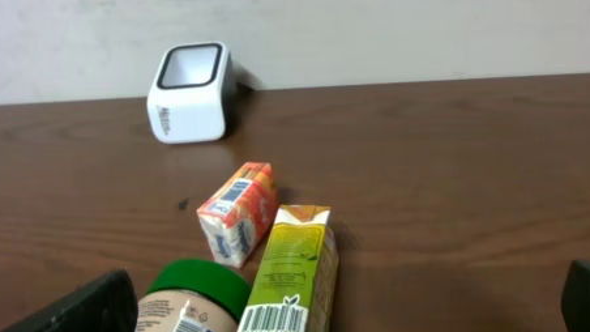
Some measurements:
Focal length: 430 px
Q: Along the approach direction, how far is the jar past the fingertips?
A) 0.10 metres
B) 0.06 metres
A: A
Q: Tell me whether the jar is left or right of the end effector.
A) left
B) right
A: A
